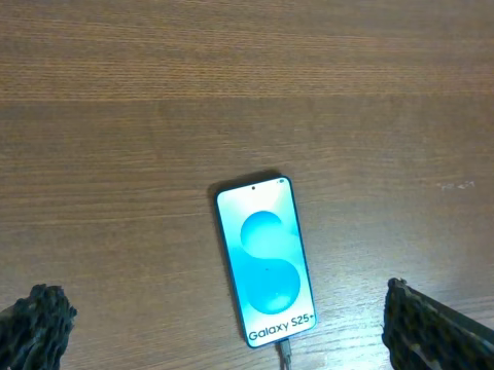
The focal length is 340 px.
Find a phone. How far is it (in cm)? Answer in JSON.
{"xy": [256, 210], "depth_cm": 31.1}
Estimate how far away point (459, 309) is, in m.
0.390
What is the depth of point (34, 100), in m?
0.269
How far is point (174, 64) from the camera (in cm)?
29.4
